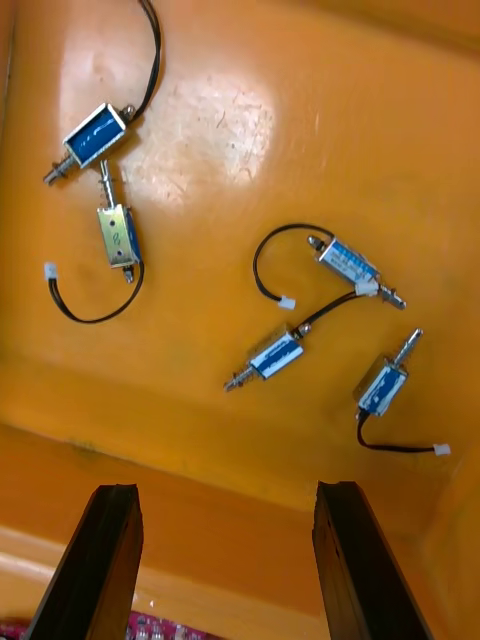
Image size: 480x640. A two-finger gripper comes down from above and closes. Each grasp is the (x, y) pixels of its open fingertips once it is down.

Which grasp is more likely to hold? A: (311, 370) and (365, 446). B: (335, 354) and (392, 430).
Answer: B

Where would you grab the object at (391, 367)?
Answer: [[342, 374], [407, 395]]

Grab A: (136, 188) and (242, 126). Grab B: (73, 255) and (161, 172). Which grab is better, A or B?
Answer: B

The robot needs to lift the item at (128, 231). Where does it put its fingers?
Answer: [[86, 232], [142, 179]]

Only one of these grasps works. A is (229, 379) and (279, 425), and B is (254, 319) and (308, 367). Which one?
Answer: B

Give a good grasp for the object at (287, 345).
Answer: [[264, 315], [307, 364]]

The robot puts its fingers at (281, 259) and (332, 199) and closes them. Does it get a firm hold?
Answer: No

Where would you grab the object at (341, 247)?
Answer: [[318, 288], [366, 232]]

